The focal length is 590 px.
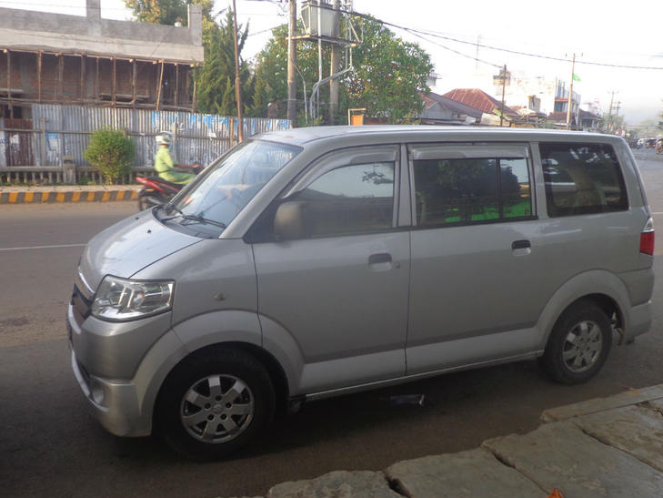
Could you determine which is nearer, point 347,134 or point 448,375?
point 347,134

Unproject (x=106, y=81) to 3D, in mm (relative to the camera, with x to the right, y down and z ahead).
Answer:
(-8468, -6313, 22435)

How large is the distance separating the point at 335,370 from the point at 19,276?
5198mm

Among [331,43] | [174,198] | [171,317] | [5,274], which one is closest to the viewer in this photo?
[171,317]

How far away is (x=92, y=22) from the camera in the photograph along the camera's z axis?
22412mm

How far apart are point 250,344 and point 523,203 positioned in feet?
6.74

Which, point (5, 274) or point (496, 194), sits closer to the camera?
point (496, 194)

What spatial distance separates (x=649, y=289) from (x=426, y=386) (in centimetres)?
185

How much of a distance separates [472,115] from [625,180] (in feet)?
150

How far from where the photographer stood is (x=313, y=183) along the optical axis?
11.2 feet

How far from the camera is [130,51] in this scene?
76.5 feet

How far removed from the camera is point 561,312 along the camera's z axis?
4.14 meters

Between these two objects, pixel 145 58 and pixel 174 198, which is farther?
pixel 145 58

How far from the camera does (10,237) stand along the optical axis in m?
9.62

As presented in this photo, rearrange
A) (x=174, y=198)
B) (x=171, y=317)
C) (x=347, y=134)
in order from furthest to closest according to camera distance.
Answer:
(x=174, y=198)
(x=347, y=134)
(x=171, y=317)

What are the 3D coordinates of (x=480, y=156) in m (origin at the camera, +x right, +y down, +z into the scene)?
(0.97, -0.61, 3.87)

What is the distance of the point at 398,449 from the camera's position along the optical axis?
349 cm

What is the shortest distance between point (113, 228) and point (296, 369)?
165cm

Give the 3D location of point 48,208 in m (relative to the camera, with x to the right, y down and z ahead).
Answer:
(-6.49, -0.94, 13.69)

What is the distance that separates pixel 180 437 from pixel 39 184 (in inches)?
627

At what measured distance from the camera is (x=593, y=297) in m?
4.30

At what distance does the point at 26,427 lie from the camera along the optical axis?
3.60 metres

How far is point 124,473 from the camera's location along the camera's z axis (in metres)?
3.16
